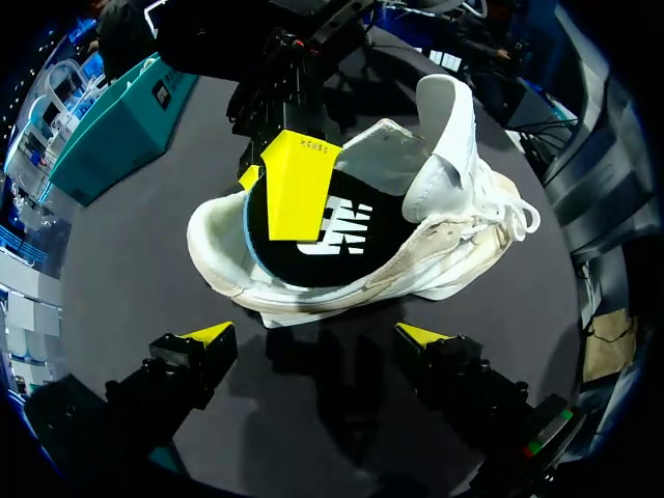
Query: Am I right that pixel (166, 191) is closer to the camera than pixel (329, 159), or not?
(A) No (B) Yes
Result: A
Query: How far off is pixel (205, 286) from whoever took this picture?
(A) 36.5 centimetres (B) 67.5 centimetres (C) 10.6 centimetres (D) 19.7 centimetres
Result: D
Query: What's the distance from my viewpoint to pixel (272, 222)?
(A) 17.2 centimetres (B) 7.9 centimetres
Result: B
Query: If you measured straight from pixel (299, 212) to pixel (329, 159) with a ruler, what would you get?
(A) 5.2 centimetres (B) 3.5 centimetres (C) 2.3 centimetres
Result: C
